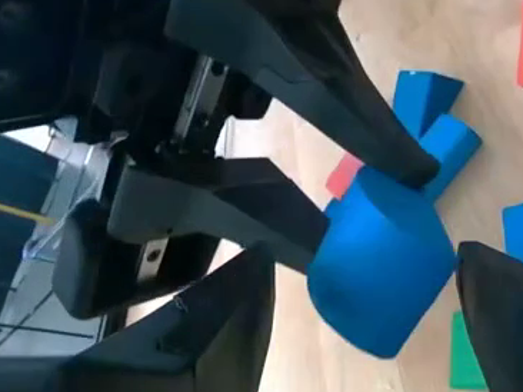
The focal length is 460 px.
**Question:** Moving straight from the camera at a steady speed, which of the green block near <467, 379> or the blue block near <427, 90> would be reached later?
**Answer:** the blue block

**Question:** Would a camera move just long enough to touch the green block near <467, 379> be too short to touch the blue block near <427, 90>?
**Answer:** yes

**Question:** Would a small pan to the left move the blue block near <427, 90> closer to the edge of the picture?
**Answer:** yes

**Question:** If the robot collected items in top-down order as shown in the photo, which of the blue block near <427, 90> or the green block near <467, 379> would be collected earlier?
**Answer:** the blue block

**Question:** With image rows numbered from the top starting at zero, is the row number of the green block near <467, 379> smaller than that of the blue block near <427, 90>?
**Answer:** no

